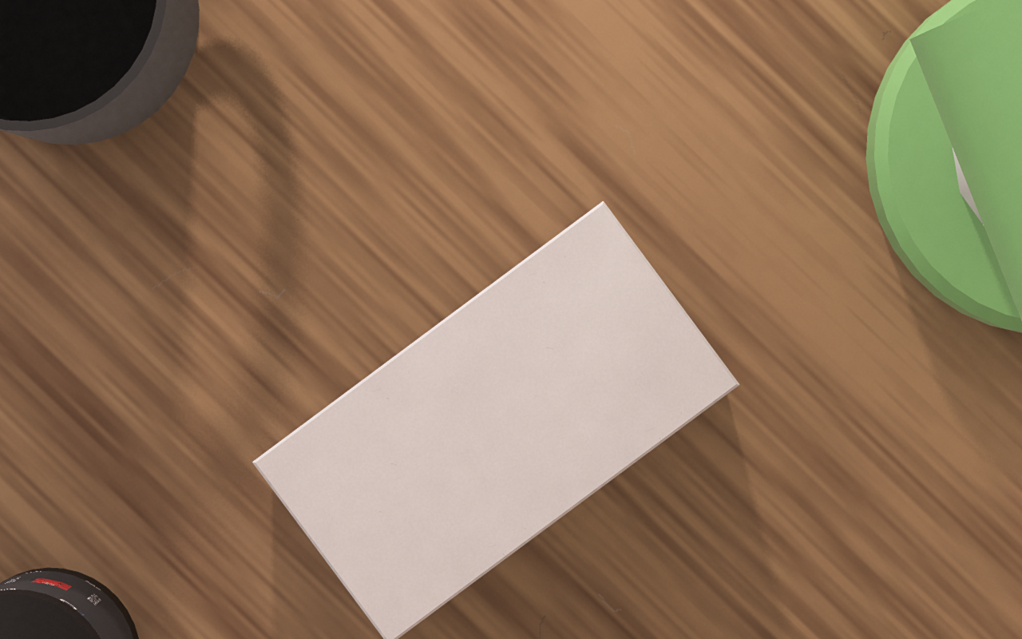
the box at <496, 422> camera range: 111 centimetres
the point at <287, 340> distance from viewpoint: 121 centimetres
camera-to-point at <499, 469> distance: 111 centimetres
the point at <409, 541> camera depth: 112 centimetres
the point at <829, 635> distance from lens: 121 centimetres
